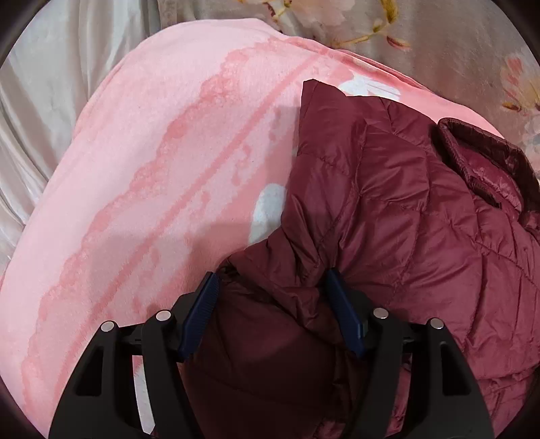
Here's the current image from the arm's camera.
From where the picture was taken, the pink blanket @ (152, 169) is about 17.4 centimetres away.
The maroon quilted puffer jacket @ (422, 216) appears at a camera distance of 12.3 centimetres.
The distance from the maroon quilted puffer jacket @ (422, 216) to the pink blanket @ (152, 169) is 23.5 centimetres.
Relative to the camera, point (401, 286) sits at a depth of 10.1 centimetres.
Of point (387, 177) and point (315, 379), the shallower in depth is point (315, 379).
